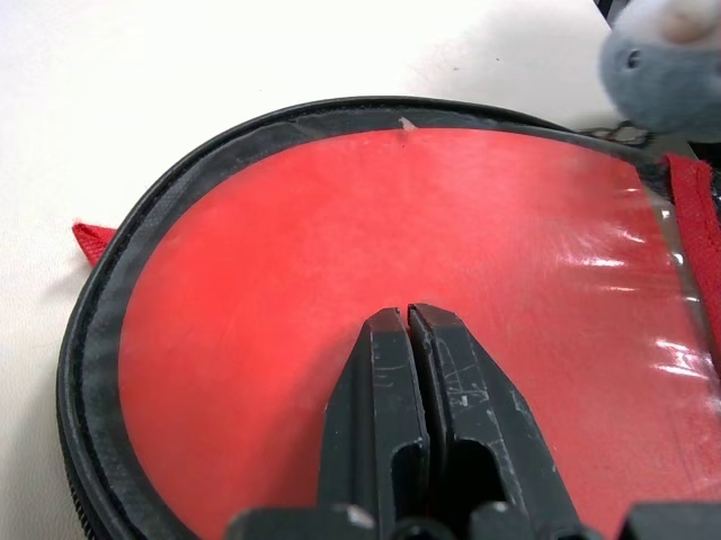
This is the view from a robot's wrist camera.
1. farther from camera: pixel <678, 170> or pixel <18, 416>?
Pixel <678, 170>
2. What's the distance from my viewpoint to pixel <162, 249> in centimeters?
11.9 centimeters
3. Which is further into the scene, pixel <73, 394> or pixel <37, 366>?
Pixel <37, 366>
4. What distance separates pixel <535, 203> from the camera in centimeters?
13.9 centimeters
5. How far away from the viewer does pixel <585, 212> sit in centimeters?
13.7 centimeters
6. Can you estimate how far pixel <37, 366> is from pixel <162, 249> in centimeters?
5.1 centimeters
